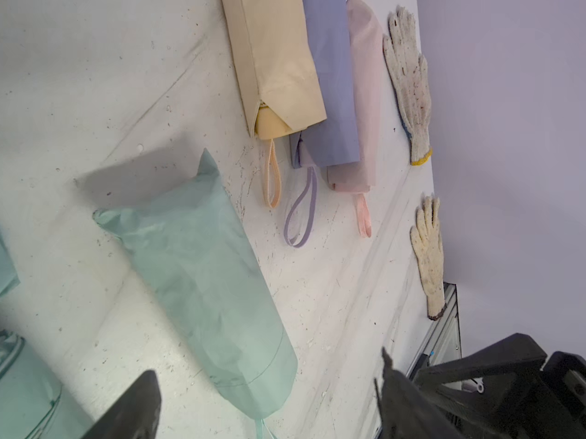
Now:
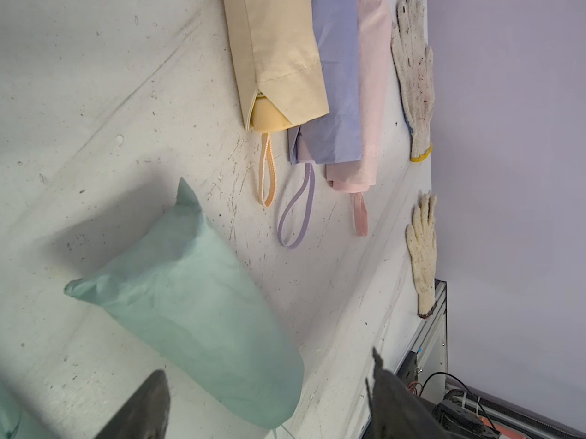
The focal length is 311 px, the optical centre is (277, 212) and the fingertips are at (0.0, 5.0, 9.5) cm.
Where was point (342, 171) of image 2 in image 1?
[343, 173]
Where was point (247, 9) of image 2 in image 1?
[248, 30]
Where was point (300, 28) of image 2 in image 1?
[296, 44]
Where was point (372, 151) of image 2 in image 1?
[371, 154]
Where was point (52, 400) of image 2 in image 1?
[85, 382]
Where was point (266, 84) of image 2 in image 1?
[267, 94]
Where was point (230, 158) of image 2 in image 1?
[237, 164]
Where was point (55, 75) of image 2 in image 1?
[86, 94]
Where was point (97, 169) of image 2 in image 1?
[121, 173]
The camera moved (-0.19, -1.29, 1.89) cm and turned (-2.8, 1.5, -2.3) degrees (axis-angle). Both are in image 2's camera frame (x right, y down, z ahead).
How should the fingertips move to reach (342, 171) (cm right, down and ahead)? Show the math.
Match in image 1: (343, 173)
Lens distortion: small, but non-square pixels can throw off triangulation
Depth by eye ≈ 30.6 cm
Right of the camera ≈ 6.4 cm
Down from the camera ≈ -3.8 cm
From the fingertips = (right, down, depth) − fingertips = (6.4, -3.8, 30.6) − (0.0, 5.0, 9.5) = (6.4, -8.8, 21.1) cm
Between the fingers? no
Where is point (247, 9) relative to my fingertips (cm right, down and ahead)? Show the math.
Match in image 1: (248, 30)
Lens distortion: small
Without the rotation = (248, 30) rotated by (2.8, -1.5, 2.3) degrees = (247, 7)
Parallax in y = 7 − 9 = -2 px, too small to triangulate
Depth by eye ≈ 19.7 cm
Right of the camera ≈ -1.9 cm
Down from the camera ≈ -12.0 cm
From the fingertips = (right, down, depth) − fingertips = (-1.9, -12.0, 19.7) − (0.0, 5.0, 9.5) = (-1.9, -17.0, 10.2) cm
Between the fingers? no
